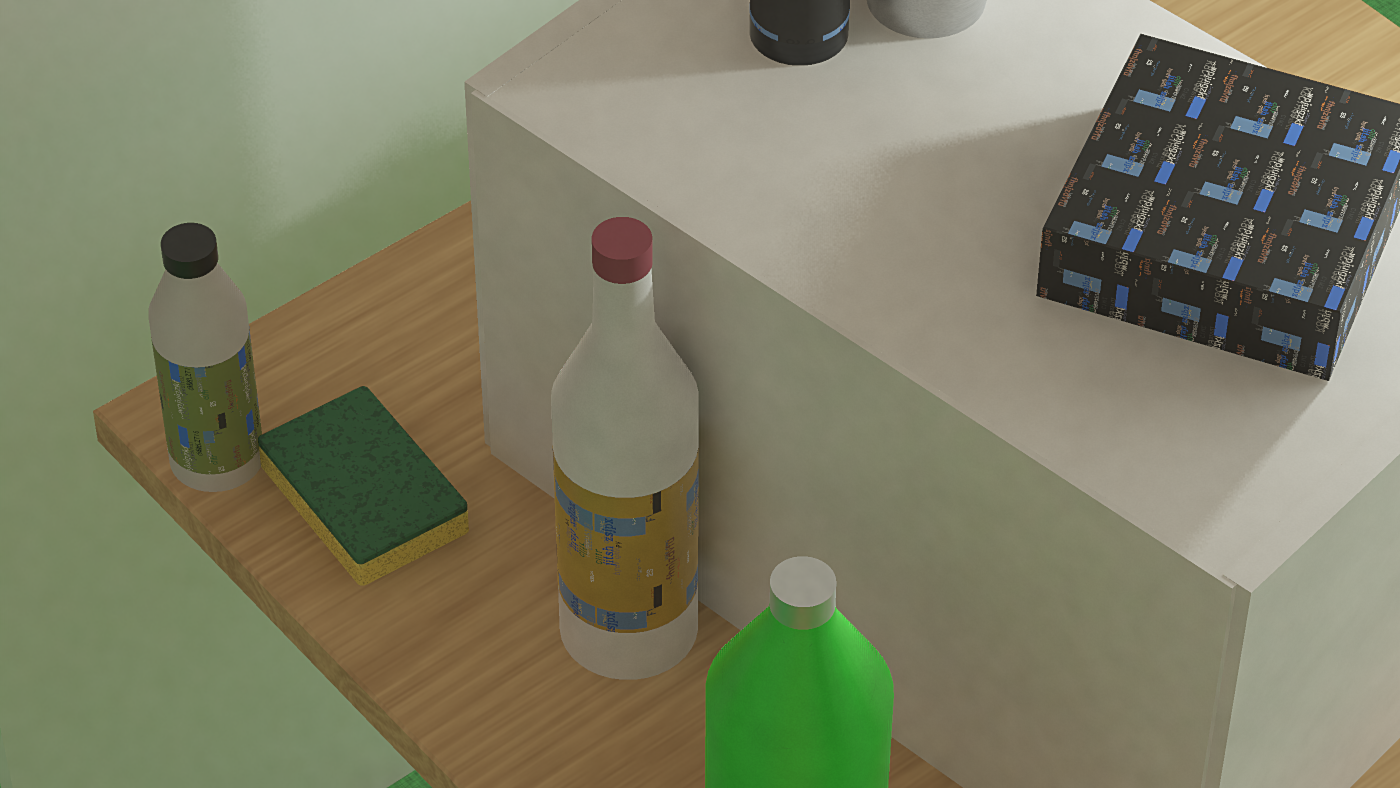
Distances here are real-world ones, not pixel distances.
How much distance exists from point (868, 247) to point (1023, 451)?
0.503 ft

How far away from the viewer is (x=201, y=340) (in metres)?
2.136

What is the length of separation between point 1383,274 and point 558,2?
0.857 m

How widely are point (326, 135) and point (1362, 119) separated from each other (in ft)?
2.791

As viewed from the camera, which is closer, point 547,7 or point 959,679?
point 959,679

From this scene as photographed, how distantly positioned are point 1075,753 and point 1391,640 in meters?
0.174

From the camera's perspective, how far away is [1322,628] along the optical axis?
1916 millimetres

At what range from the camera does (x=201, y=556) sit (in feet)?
9.069

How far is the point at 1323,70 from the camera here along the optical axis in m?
2.466

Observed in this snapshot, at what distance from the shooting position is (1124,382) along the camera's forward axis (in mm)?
1902

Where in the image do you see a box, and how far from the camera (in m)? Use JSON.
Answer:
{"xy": [1227, 207], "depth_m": 1.915}

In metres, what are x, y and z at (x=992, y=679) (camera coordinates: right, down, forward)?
(0.149, 0.145, 2.004)

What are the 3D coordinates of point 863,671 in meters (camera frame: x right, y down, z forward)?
(0.075, 0.128, 1.809)

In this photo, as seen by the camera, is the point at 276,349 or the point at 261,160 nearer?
the point at 276,349

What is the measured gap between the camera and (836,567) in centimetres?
205.0

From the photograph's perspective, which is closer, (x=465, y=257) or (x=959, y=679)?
(x=959, y=679)

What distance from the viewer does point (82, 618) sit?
2716 millimetres

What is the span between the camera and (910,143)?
201.5 centimetres

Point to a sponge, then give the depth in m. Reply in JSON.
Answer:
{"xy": [363, 485], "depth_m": 2.196}
